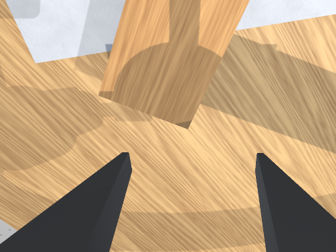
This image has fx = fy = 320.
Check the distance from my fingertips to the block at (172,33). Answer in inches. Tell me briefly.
approx 2.8 inches

